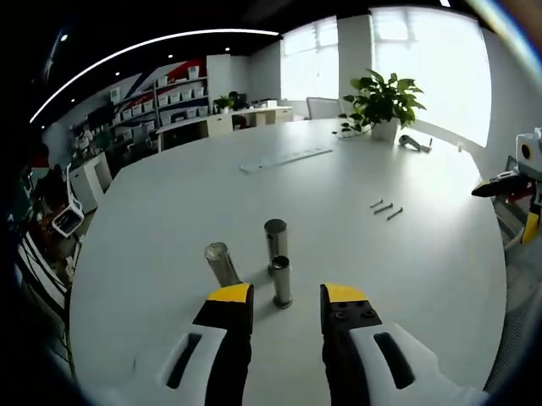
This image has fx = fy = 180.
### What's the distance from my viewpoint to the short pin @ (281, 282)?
5.0 inches

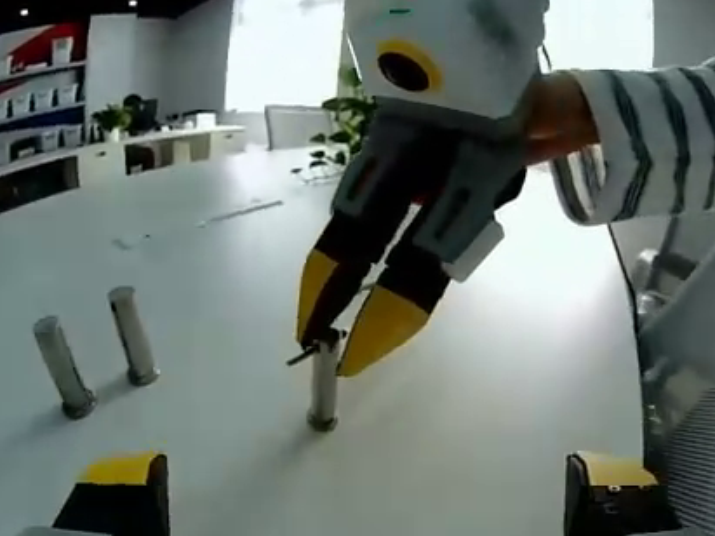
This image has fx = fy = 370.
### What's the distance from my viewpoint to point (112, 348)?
9.3 inches

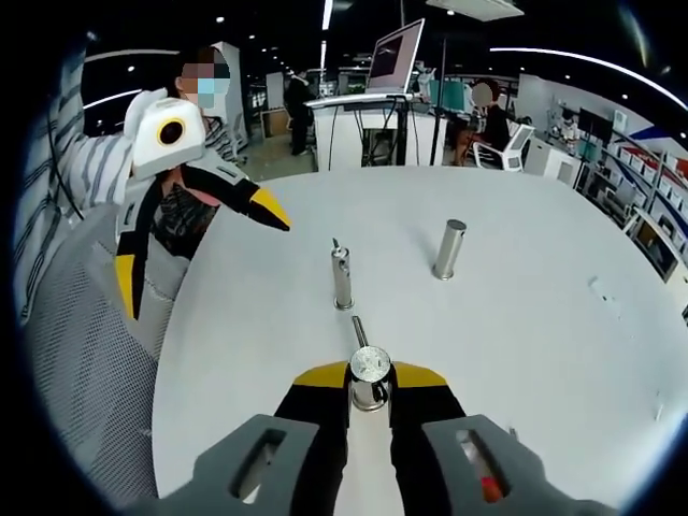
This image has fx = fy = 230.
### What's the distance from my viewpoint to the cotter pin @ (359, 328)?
7.4 inches

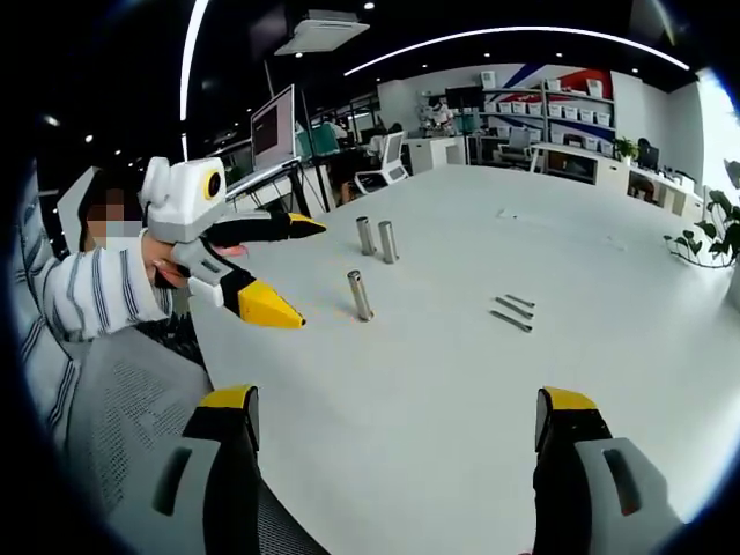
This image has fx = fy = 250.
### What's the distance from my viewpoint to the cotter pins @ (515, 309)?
10.0 inches

